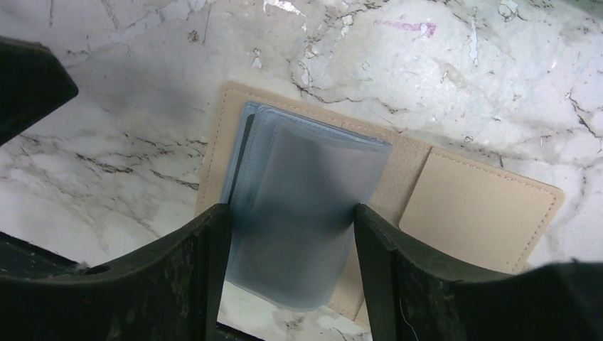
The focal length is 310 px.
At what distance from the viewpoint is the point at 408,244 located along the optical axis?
0.09 m

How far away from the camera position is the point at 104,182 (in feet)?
0.54

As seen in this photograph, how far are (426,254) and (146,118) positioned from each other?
139mm

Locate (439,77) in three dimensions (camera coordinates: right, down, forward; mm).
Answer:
(62, -43, 139)

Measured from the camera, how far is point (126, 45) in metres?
0.14

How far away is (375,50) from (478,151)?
7.0 cm

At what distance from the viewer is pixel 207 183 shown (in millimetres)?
160

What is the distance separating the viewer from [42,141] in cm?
15.8

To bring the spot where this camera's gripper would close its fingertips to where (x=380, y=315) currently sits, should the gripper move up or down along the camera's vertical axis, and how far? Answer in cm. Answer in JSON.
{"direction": "down", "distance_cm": 2.1}

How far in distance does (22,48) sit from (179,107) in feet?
0.27

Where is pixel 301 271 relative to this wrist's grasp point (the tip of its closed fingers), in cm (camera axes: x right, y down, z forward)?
(0.4, 3.1, 0.5)

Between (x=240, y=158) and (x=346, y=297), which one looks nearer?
(x=240, y=158)

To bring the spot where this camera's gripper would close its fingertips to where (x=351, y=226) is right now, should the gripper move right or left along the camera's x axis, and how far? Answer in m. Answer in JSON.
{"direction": "right", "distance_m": 0.030}

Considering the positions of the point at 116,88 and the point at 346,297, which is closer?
the point at 116,88

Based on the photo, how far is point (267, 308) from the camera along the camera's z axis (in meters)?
0.18

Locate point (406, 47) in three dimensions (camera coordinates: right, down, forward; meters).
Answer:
(0.045, -0.055, 0.135)

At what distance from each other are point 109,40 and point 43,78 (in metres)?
0.08

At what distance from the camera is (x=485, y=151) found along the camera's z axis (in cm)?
14.8

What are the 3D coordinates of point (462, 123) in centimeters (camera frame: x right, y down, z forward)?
(7.5, -2.3, 14.4)

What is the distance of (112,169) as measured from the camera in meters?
0.16

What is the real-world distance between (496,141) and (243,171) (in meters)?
0.12

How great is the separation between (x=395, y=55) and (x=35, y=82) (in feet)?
0.41

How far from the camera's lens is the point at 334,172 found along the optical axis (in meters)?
0.14

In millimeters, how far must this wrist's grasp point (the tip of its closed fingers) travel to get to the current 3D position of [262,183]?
20

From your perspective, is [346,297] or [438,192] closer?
[438,192]
